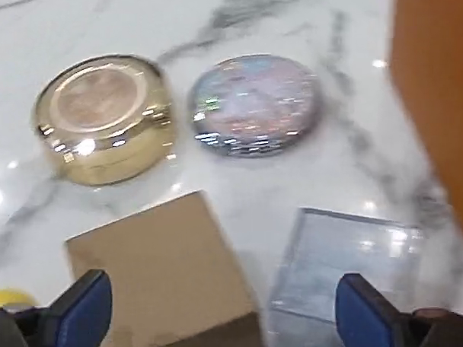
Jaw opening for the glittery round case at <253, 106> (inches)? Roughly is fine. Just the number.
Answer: 3
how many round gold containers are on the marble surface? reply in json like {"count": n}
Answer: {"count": 1}
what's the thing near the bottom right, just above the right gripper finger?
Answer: a clear, square plastic-looking case
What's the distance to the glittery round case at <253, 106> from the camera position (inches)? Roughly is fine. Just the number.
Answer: 12
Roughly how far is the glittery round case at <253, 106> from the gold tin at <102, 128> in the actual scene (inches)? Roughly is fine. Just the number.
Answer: 3
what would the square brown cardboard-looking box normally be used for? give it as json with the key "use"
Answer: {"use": "holding or packaging small items"}
